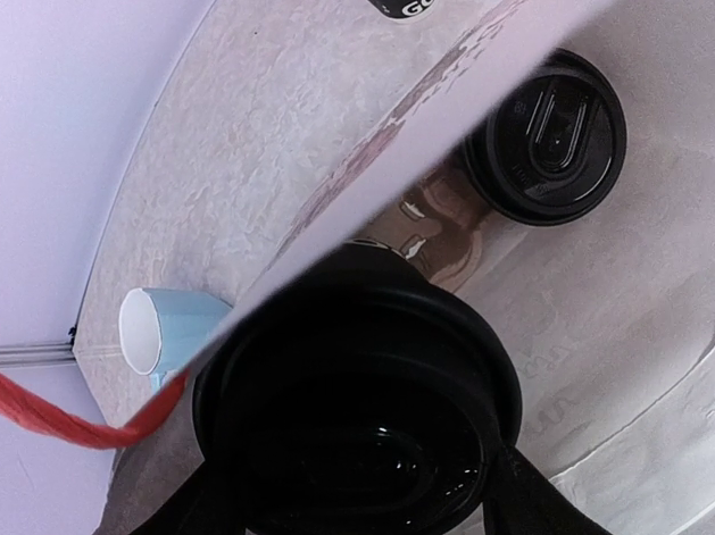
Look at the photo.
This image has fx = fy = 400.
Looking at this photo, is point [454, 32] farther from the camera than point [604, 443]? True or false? True
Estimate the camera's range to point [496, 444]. Approximately 82 mm
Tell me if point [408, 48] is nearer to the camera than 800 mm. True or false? True
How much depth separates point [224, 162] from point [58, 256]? Approximately 135 mm
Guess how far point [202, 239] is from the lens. Approximately 460 mm
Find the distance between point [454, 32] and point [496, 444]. Approximately 356 mm
